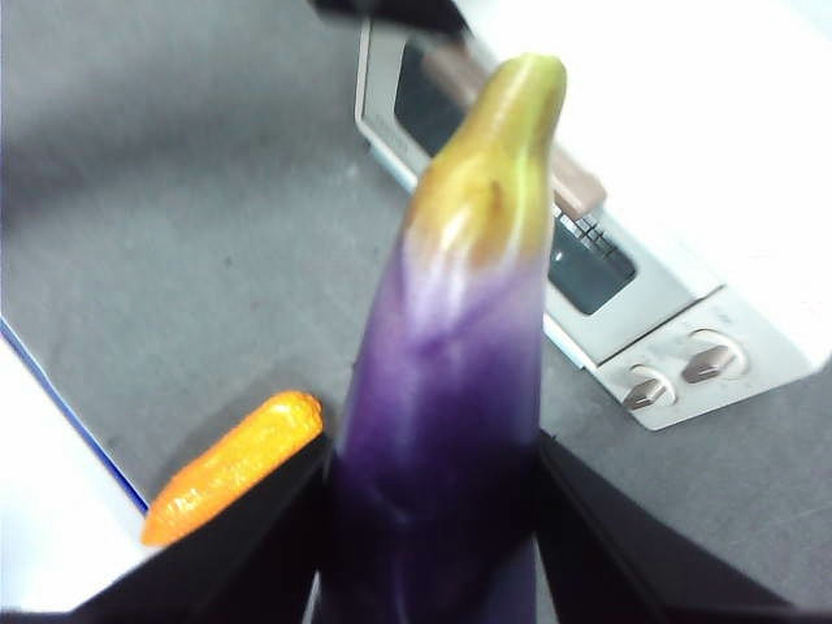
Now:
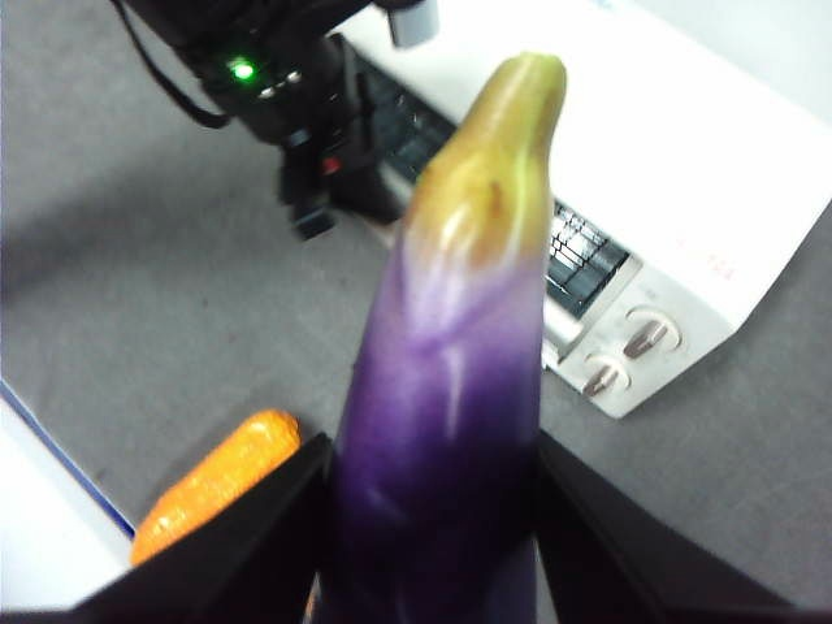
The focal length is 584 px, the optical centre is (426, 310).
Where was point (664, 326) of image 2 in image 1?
[733, 353]
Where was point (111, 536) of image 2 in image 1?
[122, 507]
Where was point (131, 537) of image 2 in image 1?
[144, 512]
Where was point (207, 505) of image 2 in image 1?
[224, 488]
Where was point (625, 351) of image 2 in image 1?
[685, 373]
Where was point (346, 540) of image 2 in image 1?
on the gripper
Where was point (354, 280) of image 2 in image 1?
[387, 251]
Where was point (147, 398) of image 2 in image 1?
[163, 362]
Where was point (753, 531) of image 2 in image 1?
[774, 552]
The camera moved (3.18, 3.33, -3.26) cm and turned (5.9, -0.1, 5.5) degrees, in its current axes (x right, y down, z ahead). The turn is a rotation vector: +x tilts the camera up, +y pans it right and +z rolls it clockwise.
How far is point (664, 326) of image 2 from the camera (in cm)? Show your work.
Same point in image 1: (733, 353)
Lens distortion: small
Without the rotation = (733, 353) rotated by (-5.9, 0.1, -5.5) degrees = (743, 384)
Shift in x = 743 - 664 = 79 px
Pixels from centre = 743 - 426 = 317 px
Depth = (focal length * move right - pixels from centre * move ahead) / shift = (584 * 3.18 - 317 * (-3.26)) / 79 = (1857.12 - (-1033.42)) / 79 = 2890.54 / 79 = 36.6 cm
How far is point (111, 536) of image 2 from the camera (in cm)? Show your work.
Same point in image 1: (122, 507)
Lens distortion: small
Without the rotation = (122, 507) rotated by (-5.9, 0.1, -5.5) degrees = (134, 606)
Shift in y = 606 - 536 = 70 px
Pixels from centre = 606 - 310 = 296 px
Depth = (focal length * move down - pixels from centre * move ahead) / shift = (584 * 3.33 - 296 * (-3.26)) / 70 = (1944.72 - (-964.96)) / 70 = 2909.68 / 70 = 41.6 cm
